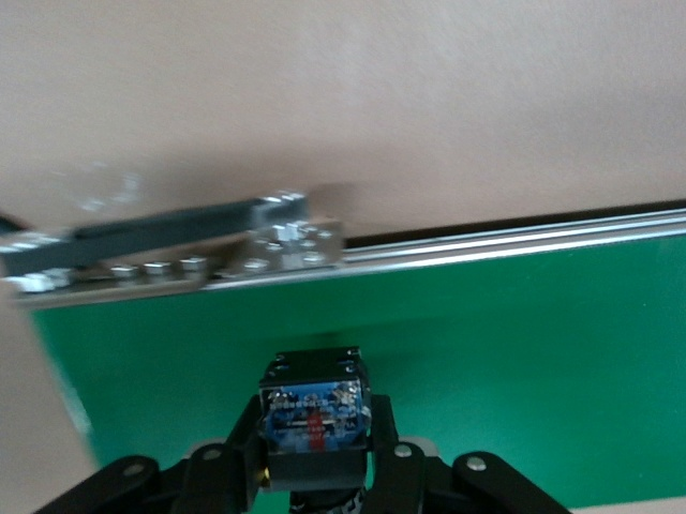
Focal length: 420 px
what depth is the point at <637, 310> at
(in mm) -> 179 mm
Find the depth of the spot at <313, 419>. (in mm) -> 132 mm
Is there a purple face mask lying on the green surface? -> No, there is no purple face mask on the green surface.
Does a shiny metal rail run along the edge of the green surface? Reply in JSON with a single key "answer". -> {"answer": "yes"}
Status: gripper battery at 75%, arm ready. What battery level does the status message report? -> 75%
Looking from the camera, how much further away is the point at <541, 402> than the point at <302, 480>, in mm? -> 61 mm
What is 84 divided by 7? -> 84 divided by 7 is 12.
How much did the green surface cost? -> Can't tell from the photo.
